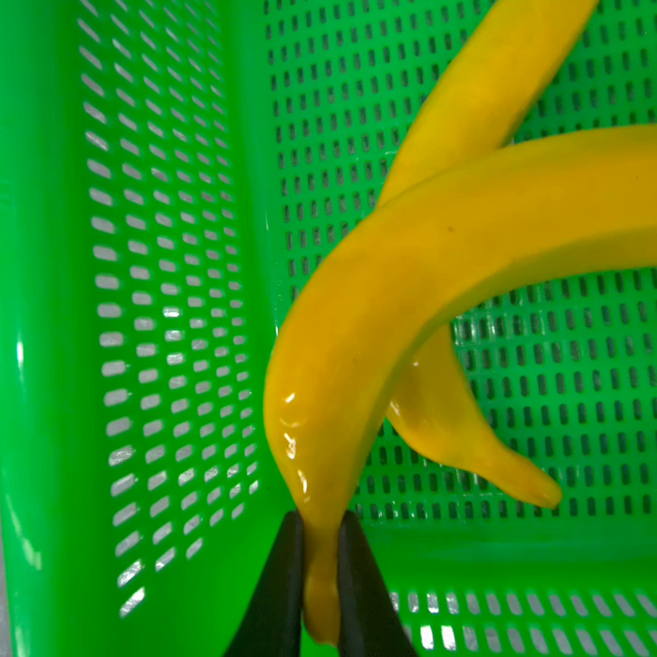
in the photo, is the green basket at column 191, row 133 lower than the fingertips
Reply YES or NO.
NO
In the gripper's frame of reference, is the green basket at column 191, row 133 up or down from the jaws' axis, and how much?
0.085 meters up
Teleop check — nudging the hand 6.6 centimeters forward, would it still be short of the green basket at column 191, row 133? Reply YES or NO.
YES
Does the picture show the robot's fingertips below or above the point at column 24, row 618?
above
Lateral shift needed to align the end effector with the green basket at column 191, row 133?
0.052 meters to the left
